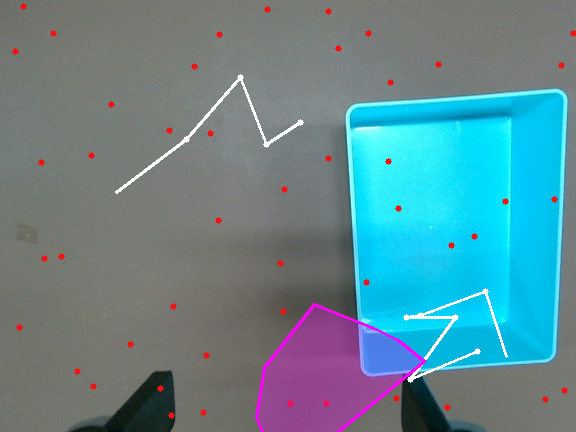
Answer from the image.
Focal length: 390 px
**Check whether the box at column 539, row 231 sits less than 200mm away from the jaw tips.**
No.

